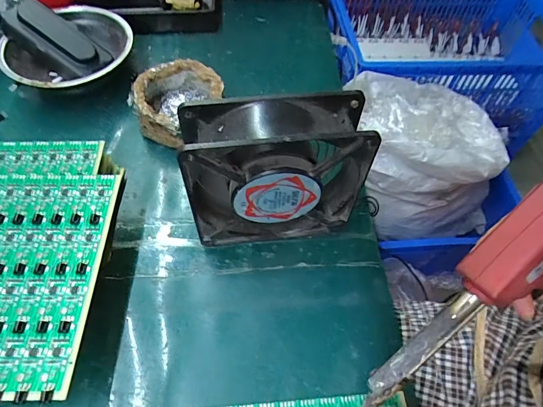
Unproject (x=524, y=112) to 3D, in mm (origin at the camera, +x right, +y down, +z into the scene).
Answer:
(799, -288, 1182)

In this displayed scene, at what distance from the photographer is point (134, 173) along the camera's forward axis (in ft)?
1.11

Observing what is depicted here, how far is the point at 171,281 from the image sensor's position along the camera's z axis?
11.21 inches

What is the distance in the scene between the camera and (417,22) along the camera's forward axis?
1.51 m

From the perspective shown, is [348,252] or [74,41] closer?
[348,252]

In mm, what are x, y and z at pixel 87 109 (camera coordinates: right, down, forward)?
(-186, -95, 374)

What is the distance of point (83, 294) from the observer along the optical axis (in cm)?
23.6

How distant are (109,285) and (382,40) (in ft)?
4.52

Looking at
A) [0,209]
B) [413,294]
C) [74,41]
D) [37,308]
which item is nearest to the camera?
[37,308]

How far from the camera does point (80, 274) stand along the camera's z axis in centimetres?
24.2

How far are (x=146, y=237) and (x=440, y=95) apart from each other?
0.96 meters

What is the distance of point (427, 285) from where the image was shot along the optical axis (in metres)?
0.90

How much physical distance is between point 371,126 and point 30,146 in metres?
0.64

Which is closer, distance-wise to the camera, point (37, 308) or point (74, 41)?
point (37, 308)

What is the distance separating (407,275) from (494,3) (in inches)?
51.46

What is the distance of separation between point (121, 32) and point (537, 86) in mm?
1200

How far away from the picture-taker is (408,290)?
90.8 centimetres

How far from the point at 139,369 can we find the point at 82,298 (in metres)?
0.06

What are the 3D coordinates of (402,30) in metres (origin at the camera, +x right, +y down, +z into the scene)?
(0.514, -0.679, 1.459)

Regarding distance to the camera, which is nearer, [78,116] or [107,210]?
[107,210]

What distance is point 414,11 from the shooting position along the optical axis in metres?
1.50

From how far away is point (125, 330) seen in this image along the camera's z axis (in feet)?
0.87

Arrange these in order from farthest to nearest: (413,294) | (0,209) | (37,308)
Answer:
(413,294) → (0,209) → (37,308)
